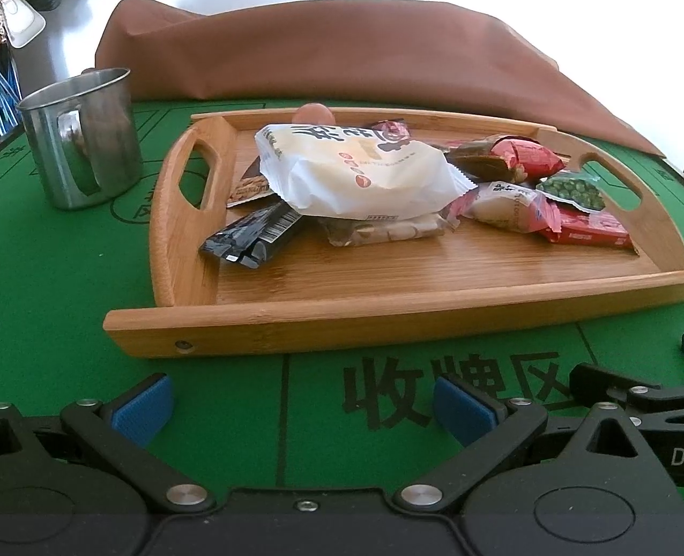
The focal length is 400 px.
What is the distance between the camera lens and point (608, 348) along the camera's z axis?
7.18 inches

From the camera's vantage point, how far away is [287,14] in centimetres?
42.6

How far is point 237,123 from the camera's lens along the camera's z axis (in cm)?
32.7

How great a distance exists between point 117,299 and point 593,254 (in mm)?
290

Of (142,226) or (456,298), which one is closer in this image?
(456,298)

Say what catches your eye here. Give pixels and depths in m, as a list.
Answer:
- steel mug (81, 153): 0.204 m
- wooden tray (363, 314): 0.153 m
- big white snack bag (357, 175): 0.178 m
- black bar wrapper (250, 236): 0.188 m
- green table (14, 276): 0.192 m

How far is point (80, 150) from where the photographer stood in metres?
0.203

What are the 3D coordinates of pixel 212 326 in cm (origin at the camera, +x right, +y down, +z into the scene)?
(-4.8, 1.8, 14.4)

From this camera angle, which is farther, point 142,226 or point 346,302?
point 142,226

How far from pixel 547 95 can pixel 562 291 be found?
1.406 ft

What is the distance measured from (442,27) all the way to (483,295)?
1.667ft

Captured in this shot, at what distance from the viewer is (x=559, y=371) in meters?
0.170

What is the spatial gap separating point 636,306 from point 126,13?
0.600m

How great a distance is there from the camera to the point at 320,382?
0.528 ft

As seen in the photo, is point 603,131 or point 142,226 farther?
point 603,131

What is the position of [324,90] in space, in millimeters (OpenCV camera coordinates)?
(-18, -223, 441)

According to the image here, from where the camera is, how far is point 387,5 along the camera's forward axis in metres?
0.464

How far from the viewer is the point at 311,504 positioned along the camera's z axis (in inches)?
2.32
